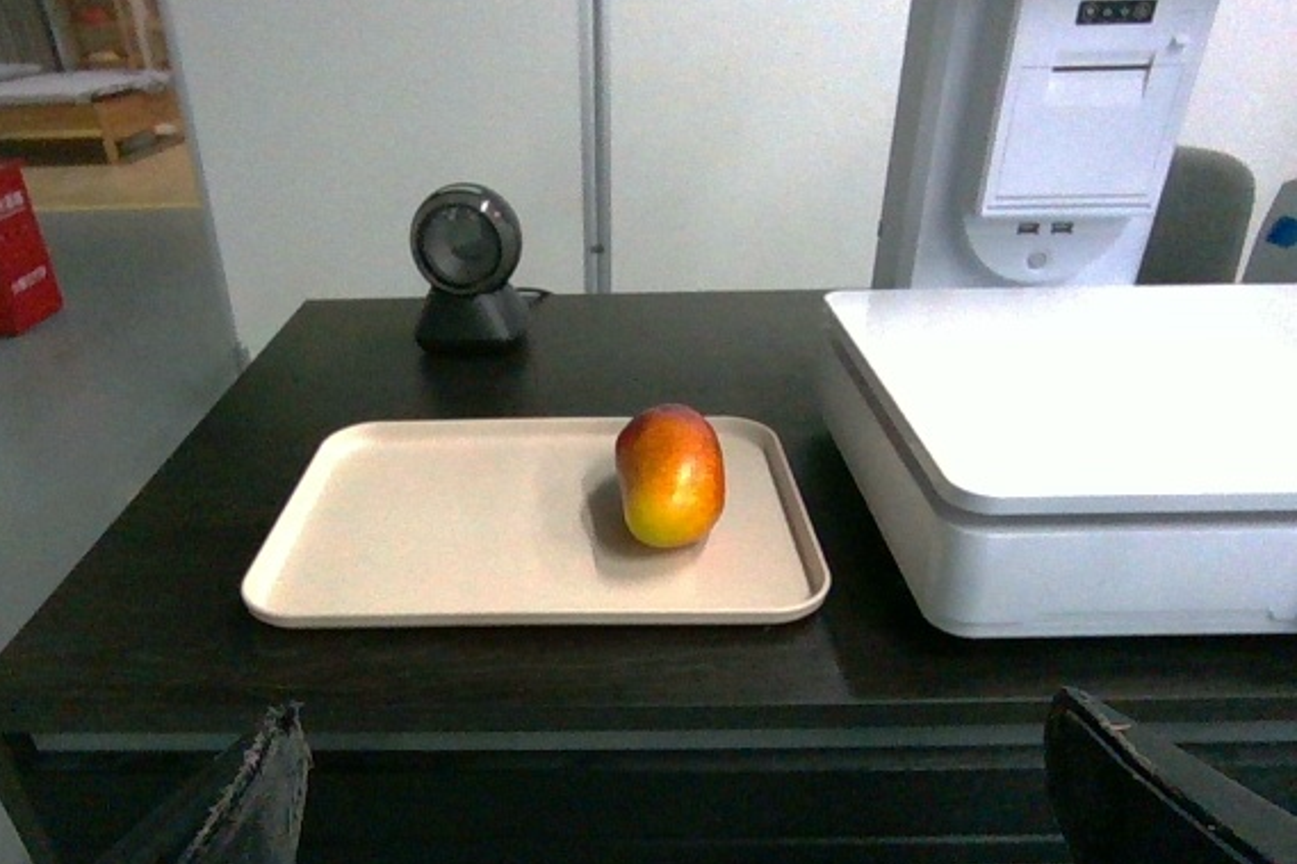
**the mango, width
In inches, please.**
2.3 inches

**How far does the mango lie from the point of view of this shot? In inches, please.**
19.0 inches

